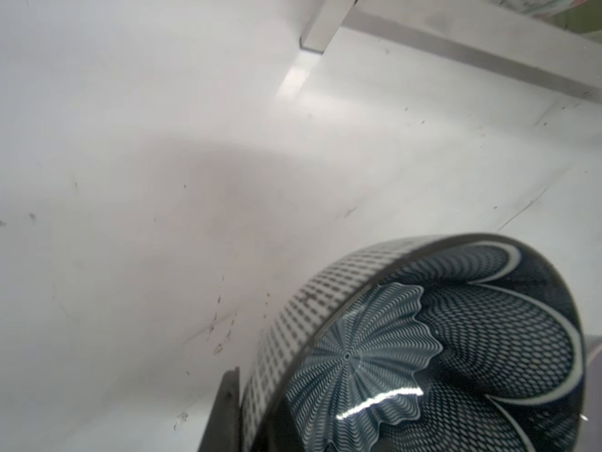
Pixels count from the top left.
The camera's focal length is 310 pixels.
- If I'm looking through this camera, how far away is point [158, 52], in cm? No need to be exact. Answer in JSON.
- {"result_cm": 19}
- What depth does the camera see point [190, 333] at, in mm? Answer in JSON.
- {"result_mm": 158}
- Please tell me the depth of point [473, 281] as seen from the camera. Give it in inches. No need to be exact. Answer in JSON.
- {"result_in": 5}
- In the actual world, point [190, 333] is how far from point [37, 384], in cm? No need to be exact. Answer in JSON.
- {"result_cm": 7}
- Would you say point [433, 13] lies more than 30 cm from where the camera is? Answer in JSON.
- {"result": false}
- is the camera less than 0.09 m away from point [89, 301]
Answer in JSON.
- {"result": false}
